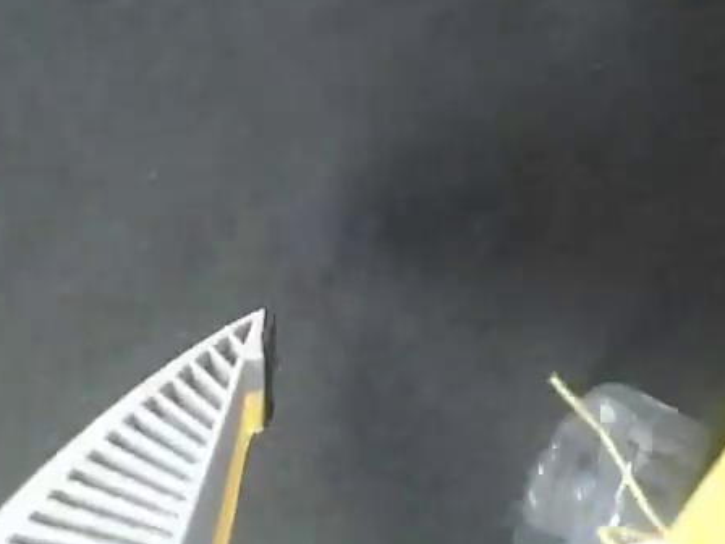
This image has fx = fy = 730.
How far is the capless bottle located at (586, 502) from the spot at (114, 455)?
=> 0.094 m
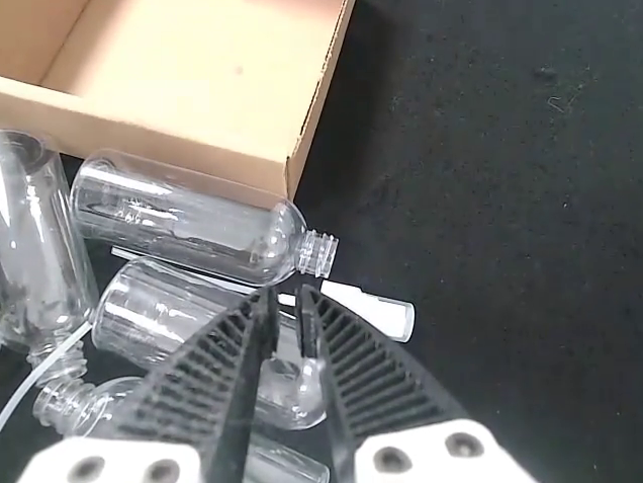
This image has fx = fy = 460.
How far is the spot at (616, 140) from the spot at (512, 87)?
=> 0.061 m
